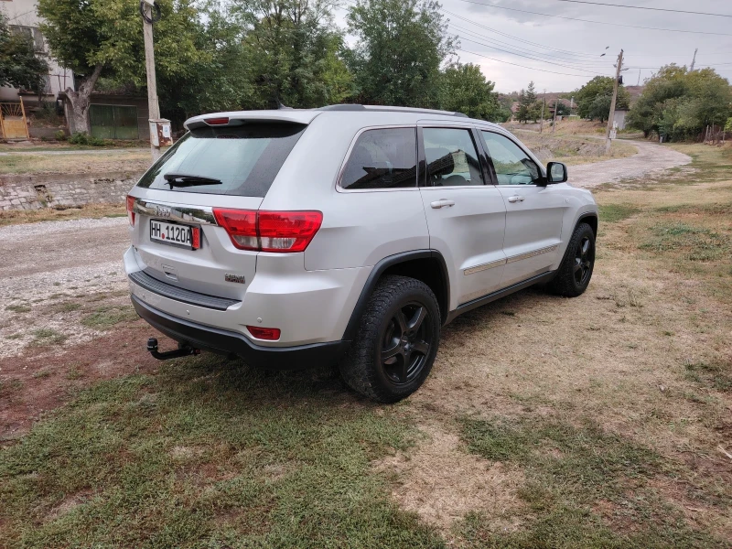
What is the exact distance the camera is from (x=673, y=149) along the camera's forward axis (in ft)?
140

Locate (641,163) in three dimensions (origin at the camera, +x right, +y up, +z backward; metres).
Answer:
(14.94, 6.02, -27.39)

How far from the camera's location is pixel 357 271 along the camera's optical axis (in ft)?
8.93

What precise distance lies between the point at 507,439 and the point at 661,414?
1.03 meters

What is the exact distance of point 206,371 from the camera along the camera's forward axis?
11.6ft

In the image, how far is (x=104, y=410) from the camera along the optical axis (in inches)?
118

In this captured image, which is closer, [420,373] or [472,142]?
[420,373]

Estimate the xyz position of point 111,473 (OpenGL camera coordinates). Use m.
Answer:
(-1.23, -0.96, -2.45)

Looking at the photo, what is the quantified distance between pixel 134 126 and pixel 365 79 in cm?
2019

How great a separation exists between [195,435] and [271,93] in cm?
3453

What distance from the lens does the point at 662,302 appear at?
5.02m

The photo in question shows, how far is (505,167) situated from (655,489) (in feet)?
8.55

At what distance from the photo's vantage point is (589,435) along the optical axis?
110 inches

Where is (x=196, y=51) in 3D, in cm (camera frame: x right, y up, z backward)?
(-890, 1169, -2653)

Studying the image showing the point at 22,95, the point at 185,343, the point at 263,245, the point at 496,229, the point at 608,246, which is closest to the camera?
the point at 263,245

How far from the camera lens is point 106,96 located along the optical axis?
30.2 meters

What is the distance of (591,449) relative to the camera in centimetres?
266

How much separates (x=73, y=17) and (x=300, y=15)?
16.8 m

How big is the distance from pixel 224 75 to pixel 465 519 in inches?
1246

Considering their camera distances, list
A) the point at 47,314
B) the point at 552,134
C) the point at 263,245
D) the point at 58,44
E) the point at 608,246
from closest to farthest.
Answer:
the point at 263,245, the point at 47,314, the point at 608,246, the point at 58,44, the point at 552,134

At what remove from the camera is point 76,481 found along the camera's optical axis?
2.39 meters

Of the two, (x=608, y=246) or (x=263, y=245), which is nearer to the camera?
(x=263, y=245)

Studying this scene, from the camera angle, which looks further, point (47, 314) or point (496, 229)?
point (47, 314)
